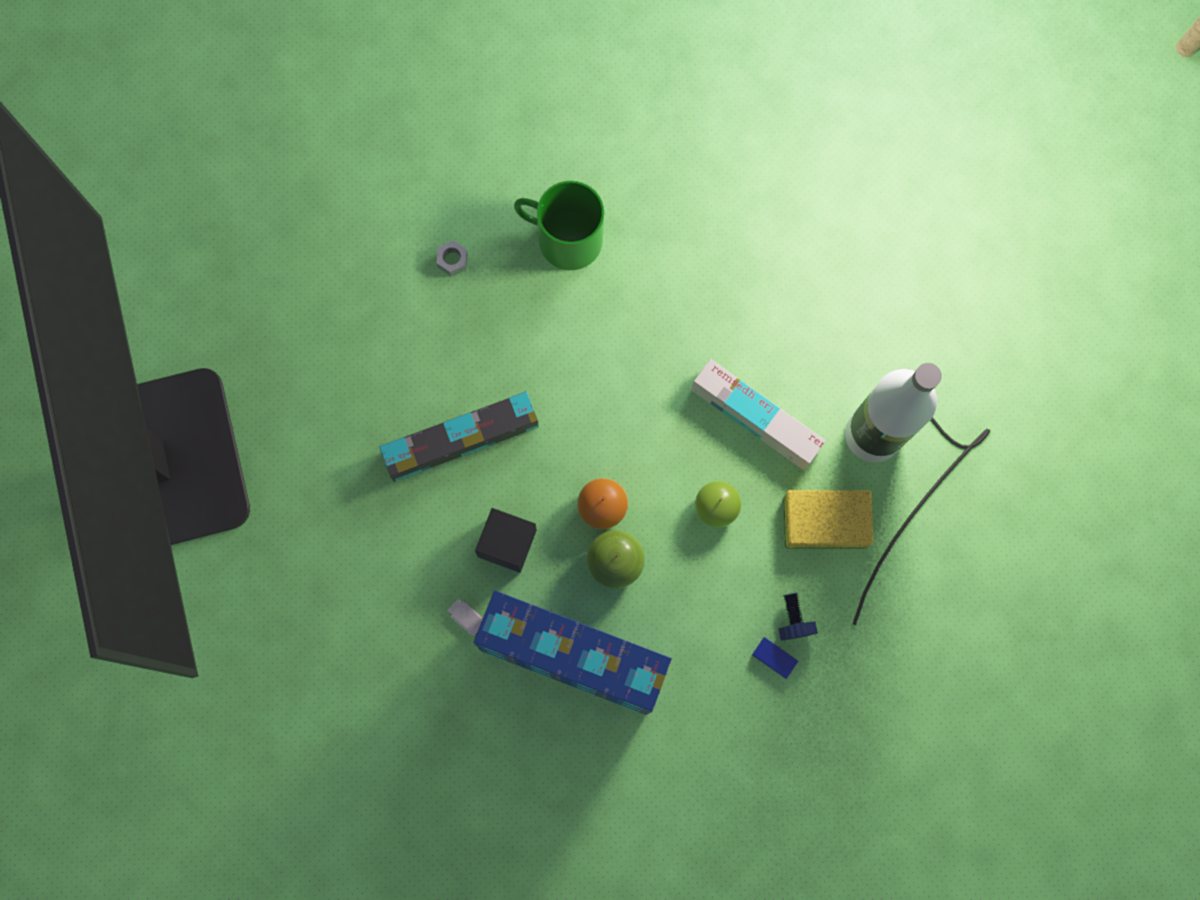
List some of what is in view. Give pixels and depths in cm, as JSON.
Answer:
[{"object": "monitor", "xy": [111, 423], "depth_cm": 160.2}]

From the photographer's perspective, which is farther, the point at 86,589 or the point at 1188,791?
the point at 1188,791

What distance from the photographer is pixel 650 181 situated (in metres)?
1.970

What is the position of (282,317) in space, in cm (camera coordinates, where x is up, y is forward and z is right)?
(17.7, 192.0, -42.4)

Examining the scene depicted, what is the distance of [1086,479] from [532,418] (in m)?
0.733

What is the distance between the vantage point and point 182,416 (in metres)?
1.880

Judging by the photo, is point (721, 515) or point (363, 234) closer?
point (721, 515)

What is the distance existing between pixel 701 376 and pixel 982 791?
63.3cm

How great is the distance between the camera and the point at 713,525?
1.839 m

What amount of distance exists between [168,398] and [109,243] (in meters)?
0.237

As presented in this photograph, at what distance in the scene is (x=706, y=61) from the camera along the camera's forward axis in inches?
79.09

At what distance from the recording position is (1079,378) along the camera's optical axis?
1923 mm

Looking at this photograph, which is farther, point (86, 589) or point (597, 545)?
point (597, 545)

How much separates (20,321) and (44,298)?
1.609 feet

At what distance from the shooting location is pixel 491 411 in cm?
185.9

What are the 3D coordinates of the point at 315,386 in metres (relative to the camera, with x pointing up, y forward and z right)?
(0.084, 1.902, -0.376)

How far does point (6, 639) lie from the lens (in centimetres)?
182.6

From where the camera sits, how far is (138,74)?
1989 mm
